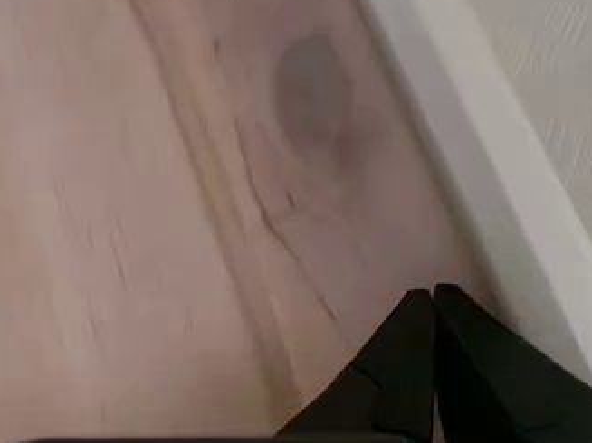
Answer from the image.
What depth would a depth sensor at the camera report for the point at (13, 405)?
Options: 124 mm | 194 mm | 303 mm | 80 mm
124 mm
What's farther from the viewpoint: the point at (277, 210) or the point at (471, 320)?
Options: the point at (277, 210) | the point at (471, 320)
the point at (277, 210)
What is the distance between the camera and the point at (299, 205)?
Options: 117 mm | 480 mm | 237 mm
117 mm
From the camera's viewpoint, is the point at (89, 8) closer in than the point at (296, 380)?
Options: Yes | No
No
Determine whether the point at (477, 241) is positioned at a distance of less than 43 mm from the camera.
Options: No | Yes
No
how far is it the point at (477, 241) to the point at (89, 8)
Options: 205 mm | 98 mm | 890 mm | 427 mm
98 mm
